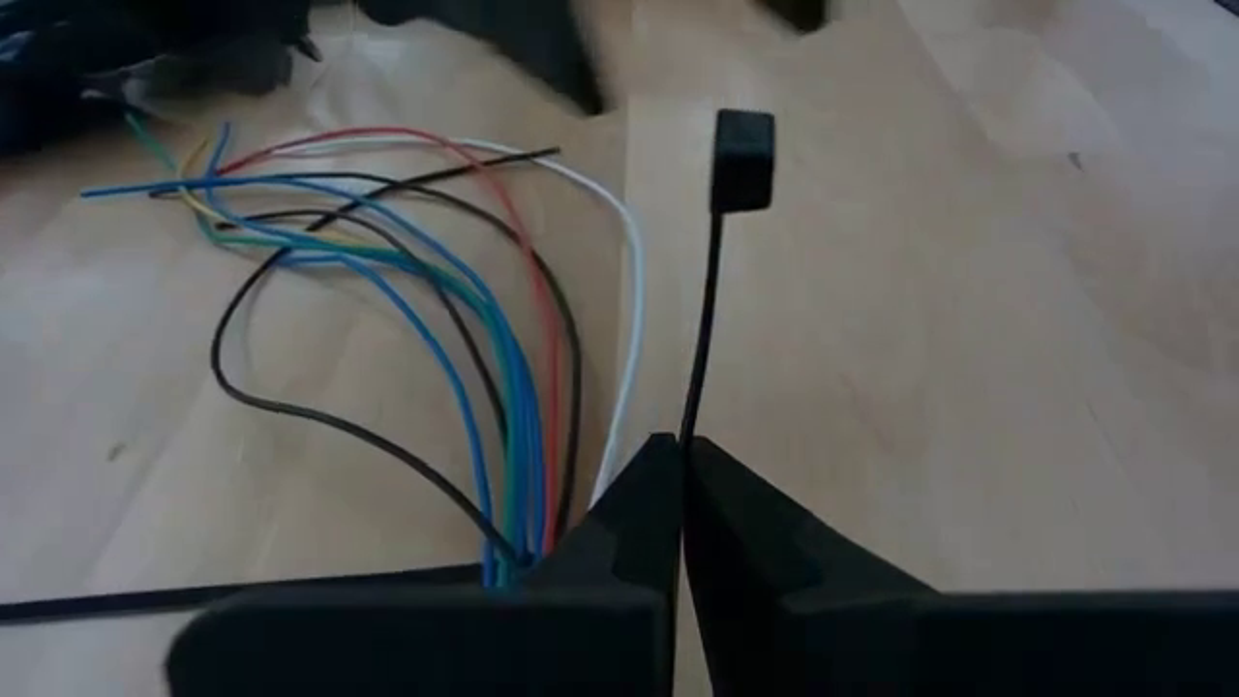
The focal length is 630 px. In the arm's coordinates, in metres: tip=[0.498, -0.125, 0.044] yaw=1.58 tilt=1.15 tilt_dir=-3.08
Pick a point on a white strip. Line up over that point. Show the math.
White strip: pixel (639, 306)
Going straight down, the gripper lands at: (689, 560)
Error right in the image ≈ -0.008 m
Error up in the image ≈ 0.079 m
Image right, in the arm's axes = (cos(yaw), sin(yaw)) = (cos(1.58), sin(1.58)) = (-0.009, 1.000)
Image up, in the arm's axes = (-sin(yaw), cos(yaw)) = (-1.000, -0.009)
Move = error right × image right + error up × image up = -0.008 × (-0.009, 1.000) + 0.079 × (-1.000, -0.009) = (-0.079, -0.009) m
Target = tip + move = (0.498, -0.125) + (-0.079, -0.009) = (0.419, -0.134) m
Length of the move = √((-0.079)² + (-0.009)²) = 0.080 m
Lined up before the move (within 0.02 m)? 0.080 ≥ 0.02, so no
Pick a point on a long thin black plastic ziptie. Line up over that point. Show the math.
Long thin black plastic ziptie: pixel (179, 599)
Going straight down, the gripper lands at: (689, 560)
Error right in the image ≈ -0.118 m
Error up in the image ≈ -0.002 m
Image right, in the arm's axes = (cos(yaw), sin(yaw)) = (cos(1.58), sin(1.58)) = (-0.009, 1.000)
Image up, in the arm's axes = (-sin(yaw), cos(yaw)) = (-1.000, -0.009)
Move = error right × image right + error up × image up = -0.118 × (-0.009, 1.000) + (-0.002) × (-1.000, -0.009) = (0.003, -0.118) m
Target = tip + move = (0.498, -0.125) + (0.003, -0.118) = (0.501, -0.243) m
Length of the move = √(0.003² + (-0.118)²) = 0.118 m
Lined up before the move (within 0.02 m)? 0.118 ≥ 0.02, so no
